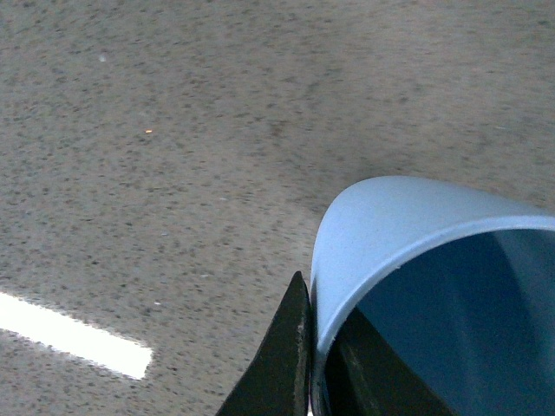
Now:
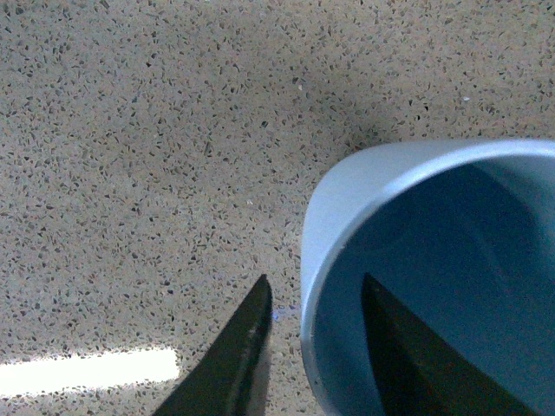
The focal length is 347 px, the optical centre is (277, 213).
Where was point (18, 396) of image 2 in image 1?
out of view
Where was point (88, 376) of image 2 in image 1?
out of view
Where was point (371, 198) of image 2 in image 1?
moved
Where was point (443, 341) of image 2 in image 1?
on the gripper
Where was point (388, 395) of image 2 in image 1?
on the gripper
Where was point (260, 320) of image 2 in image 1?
on the gripper
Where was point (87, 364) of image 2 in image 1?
out of view
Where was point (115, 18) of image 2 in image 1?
out of view
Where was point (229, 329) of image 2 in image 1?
on the gripper
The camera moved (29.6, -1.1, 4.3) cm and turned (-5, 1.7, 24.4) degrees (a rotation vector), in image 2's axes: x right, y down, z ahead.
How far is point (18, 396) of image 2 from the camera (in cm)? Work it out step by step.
Same point in image 1: out of view, so can't triangulate
Depth by eye ≈ 17.6 cm
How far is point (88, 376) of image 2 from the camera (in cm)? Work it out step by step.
Same point in image 1: out of view, so can't triangulate
Depth by eye ≈ 17.7 cm
